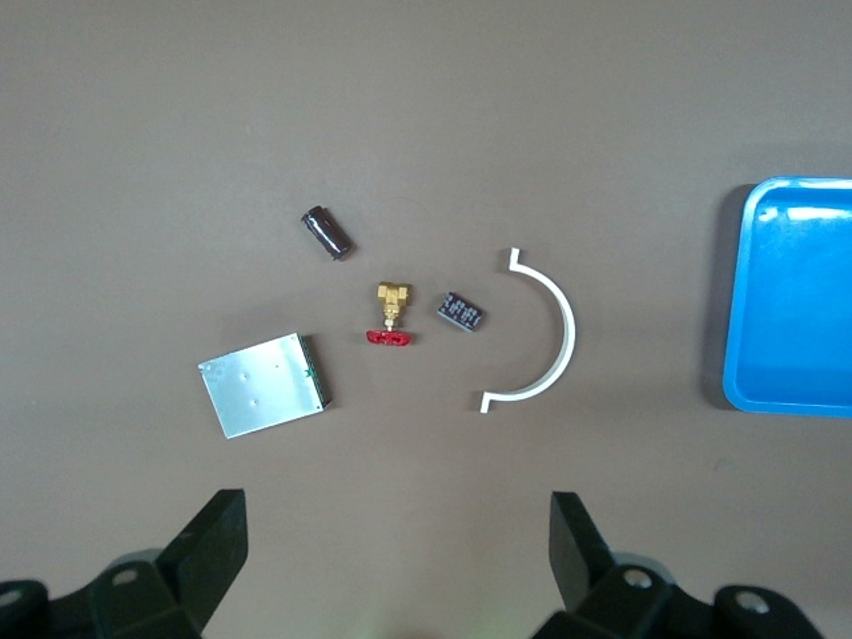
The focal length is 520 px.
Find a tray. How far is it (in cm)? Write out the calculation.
Position in the image: (799, 300)
Opposite edges: (787, 177), (787, 413)
Apparent size = 413 - 177 = 236 px
Physical size ≈ 26.2 cm
Depth = focal length · physical size / apparent size = 520 · 26.2 / 236 = 57.7 cm
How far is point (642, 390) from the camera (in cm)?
62.4
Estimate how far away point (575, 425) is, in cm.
63.4
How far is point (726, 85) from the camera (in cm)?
57.2
